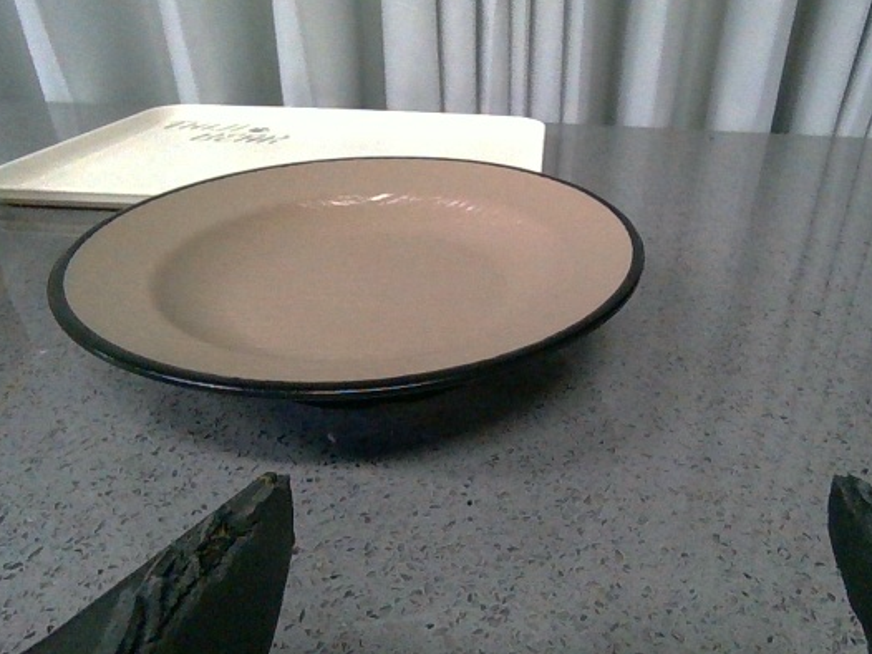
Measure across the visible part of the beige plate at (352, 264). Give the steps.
Actual size ≈ 20.2 cm
Opposite edges: (50, 304), (644, 258)
Size in pixels = √((644 − 50)² + (304 − 258)²) = 596 px
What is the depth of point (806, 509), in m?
0.21
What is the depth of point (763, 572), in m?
0.18
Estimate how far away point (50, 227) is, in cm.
40.5
